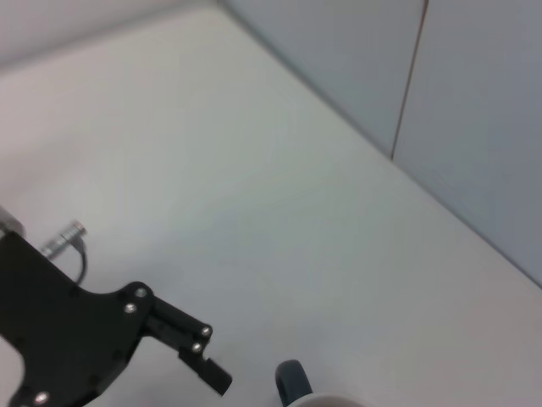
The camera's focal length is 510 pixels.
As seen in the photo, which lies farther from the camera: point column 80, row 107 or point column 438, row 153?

point column 80, row 107

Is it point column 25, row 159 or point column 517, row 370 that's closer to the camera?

point column 517, row 370

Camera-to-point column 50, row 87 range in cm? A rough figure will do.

63cm

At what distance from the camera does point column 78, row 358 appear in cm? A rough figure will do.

25cm

